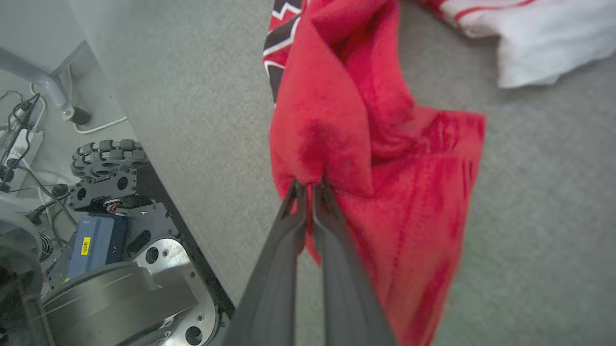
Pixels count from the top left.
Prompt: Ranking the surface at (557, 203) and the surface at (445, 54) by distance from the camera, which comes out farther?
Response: surface at (445, 54)

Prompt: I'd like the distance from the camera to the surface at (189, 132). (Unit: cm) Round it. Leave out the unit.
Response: 16

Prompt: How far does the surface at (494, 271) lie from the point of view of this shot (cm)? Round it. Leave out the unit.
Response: 10

